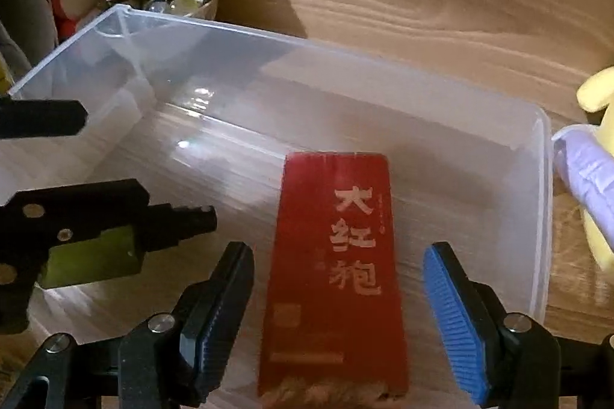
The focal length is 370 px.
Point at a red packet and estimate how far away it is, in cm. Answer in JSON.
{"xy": [334, 344], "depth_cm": 12.5}
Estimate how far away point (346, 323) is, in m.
0.13
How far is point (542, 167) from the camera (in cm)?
12.6
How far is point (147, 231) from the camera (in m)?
0.15
